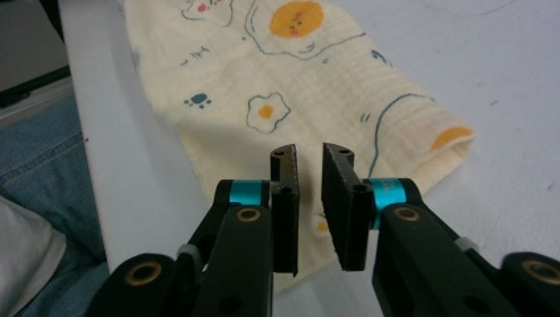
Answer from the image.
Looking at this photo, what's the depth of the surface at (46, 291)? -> 10.0 inches.
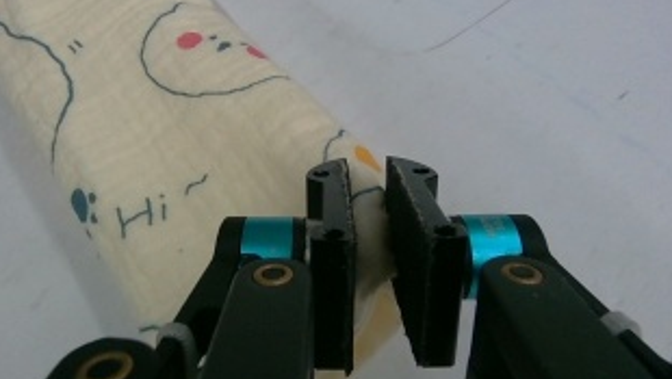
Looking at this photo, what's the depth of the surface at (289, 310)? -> 2.4 inches.
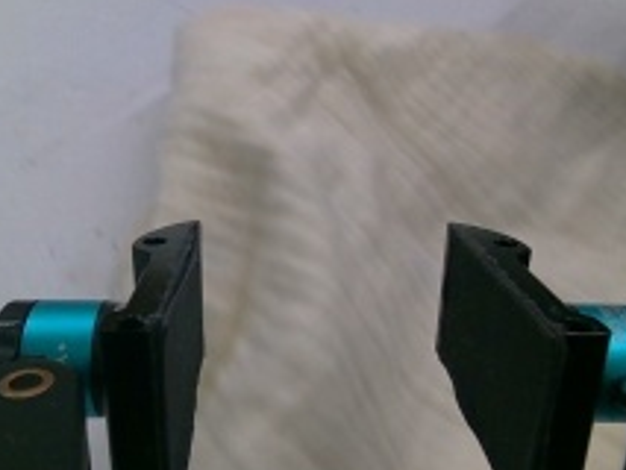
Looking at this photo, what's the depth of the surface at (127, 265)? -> 8.1 inches.
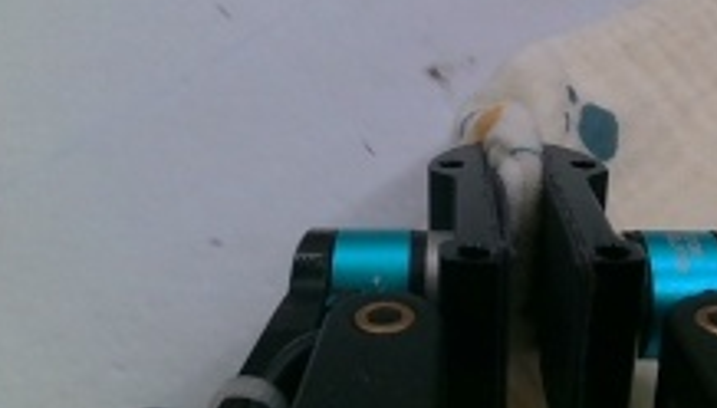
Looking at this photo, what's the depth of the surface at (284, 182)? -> 6.3 inches.
